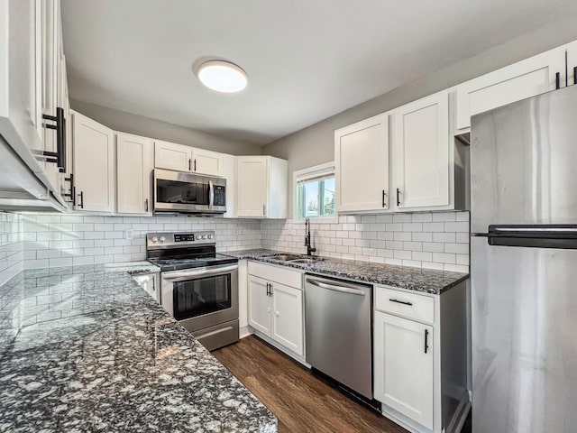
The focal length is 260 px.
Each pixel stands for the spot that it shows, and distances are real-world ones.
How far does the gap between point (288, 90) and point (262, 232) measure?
6.94 feet

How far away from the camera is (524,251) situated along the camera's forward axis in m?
1.19

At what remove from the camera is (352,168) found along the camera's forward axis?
2338 mm

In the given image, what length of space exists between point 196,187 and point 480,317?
8.76ft

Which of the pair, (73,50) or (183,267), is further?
(183,267)

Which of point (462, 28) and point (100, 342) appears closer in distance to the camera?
point (100, 342)

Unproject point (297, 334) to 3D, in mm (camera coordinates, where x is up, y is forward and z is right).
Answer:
(-1093, 2430, 80)

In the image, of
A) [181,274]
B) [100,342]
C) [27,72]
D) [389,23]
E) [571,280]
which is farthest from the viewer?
[181,274]

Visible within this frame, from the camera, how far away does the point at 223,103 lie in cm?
261

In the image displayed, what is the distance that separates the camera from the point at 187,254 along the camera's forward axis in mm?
3082

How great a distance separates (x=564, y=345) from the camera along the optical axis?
1089mm

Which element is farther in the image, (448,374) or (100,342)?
(448,374)

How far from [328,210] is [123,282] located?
212 cm

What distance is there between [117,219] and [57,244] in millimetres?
520

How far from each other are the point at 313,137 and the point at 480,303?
2437mm

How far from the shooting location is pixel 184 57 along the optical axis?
189 centimetres

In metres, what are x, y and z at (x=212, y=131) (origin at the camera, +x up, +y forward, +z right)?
(1.10, 3.38, -0.98)

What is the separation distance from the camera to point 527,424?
118 cm

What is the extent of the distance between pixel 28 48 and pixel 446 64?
2.45 meters

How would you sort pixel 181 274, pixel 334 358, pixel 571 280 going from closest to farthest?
pixel 571 280
pixel 334 358
pixel 181 274

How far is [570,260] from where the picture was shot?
3.52 ft

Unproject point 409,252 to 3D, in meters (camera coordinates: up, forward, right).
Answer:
(-0.31, 2.26, 1.05)

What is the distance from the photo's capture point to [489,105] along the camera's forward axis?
156cm
